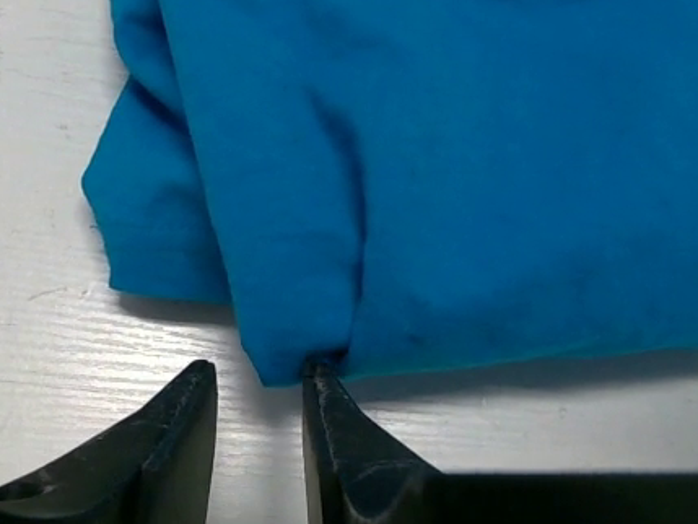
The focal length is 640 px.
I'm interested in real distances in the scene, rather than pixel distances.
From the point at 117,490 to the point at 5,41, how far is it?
7.18 inches

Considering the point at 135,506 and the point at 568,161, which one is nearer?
the point at 135,506

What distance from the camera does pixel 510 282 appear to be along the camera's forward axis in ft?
0.47

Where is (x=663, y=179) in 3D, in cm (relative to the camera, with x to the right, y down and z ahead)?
(7.4, -1.9, 16.1)

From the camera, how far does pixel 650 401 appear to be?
0.20 metres

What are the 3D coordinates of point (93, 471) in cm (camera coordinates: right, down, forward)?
(-3.3, 2.7, 7.8)

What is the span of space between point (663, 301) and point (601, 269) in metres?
0.02

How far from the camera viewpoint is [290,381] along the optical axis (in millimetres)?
144

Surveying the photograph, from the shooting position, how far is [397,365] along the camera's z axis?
5.79 inches

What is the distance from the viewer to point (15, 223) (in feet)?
0.59

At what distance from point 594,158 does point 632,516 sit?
14.0 cm

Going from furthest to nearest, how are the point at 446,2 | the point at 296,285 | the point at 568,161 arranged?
the point at 446,2 → the point at 568,161 → the point at 296,285

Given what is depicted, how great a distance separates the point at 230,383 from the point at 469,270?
0.248 ft

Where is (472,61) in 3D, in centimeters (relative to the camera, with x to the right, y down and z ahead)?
(3.1, -5.1, 17.0)

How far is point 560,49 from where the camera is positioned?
0.594ft

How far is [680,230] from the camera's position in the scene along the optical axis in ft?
0.52

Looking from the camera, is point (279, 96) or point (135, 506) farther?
point (279, 96)

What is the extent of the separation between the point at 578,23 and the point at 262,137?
0.325 feet

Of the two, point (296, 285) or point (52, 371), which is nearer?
point (296, 285)

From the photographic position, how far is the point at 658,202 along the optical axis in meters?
0.16

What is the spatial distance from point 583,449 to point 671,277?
6.1cm

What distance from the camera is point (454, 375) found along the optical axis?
190 millimetres

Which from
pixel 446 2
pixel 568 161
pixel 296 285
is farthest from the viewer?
pixel 446 2
